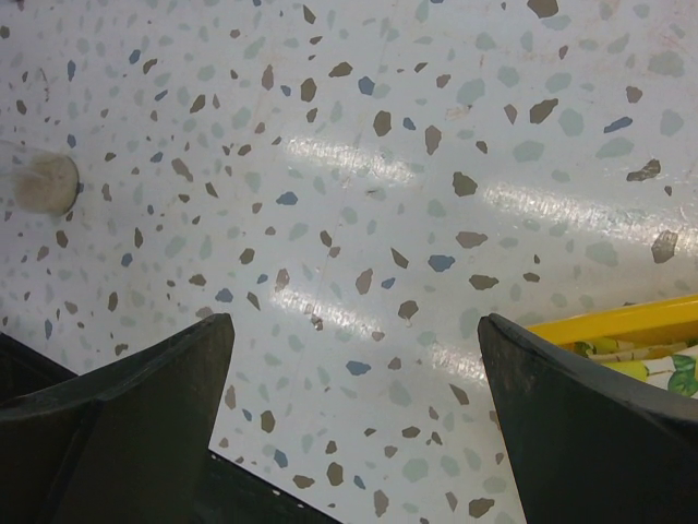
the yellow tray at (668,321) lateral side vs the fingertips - Right
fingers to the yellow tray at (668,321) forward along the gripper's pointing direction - 3 centimeters
